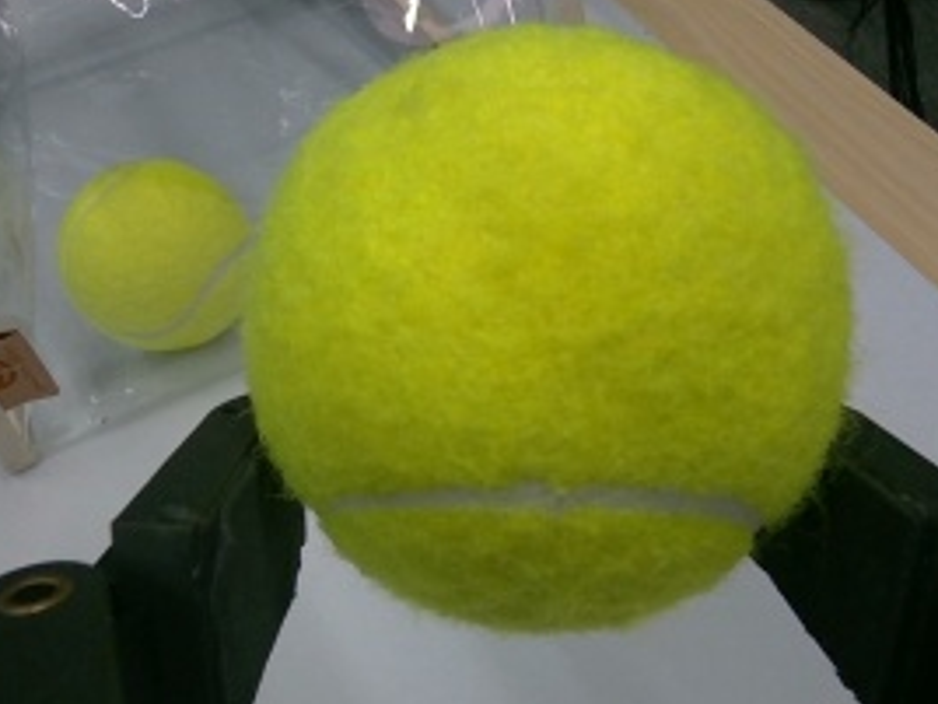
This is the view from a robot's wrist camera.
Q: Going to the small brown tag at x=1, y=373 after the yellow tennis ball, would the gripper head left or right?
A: left
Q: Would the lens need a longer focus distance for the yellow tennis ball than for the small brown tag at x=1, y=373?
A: no
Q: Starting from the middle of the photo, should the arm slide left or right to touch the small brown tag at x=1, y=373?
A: left
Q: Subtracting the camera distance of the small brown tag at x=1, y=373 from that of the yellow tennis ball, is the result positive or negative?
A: negative
